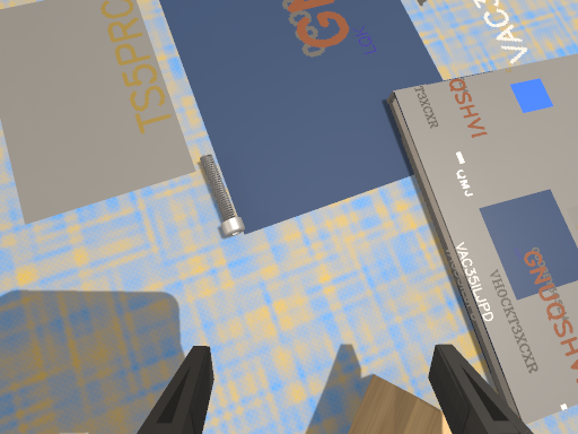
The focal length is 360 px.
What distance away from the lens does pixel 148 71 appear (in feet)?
0.578

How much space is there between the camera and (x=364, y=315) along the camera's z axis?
15.7 centimetres

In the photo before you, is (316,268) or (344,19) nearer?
(316,268)

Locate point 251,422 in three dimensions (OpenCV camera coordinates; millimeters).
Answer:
(-15, 81, 142)

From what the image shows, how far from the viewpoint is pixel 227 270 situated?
15.6 centimetres

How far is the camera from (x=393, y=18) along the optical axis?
20.0 cm

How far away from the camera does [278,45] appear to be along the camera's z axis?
18.8 centimetres

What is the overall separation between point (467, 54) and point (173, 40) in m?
0.159

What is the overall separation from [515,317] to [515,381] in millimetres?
26

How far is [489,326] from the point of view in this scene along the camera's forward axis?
152 mm

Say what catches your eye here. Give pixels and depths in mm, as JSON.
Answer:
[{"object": "bolt", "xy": [221, 198], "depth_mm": 156}]

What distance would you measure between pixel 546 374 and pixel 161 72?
22.0 cm

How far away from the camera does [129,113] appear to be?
0.170 metres

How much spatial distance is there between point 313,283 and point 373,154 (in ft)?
0.231

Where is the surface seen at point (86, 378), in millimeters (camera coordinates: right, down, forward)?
(-79, 63, 140)

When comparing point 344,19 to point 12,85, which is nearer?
point 12,85

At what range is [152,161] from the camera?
0.165 meters
